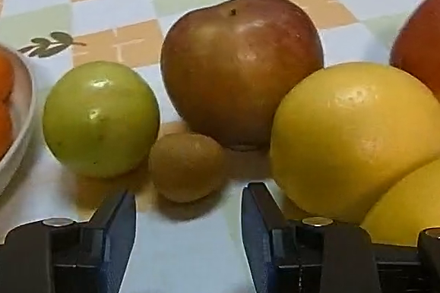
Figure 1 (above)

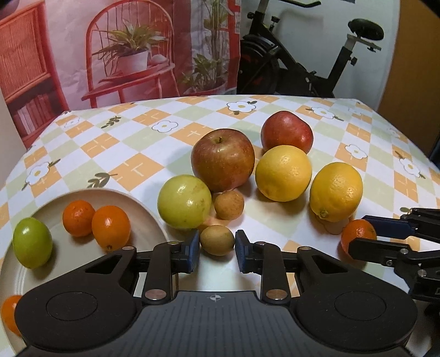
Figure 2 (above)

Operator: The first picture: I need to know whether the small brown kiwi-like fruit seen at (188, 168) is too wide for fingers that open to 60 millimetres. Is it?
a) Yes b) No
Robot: b)
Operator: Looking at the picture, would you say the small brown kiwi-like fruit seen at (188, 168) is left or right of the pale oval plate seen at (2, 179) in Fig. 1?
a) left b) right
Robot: b)
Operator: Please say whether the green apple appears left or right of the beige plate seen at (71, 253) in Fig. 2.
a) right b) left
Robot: a)
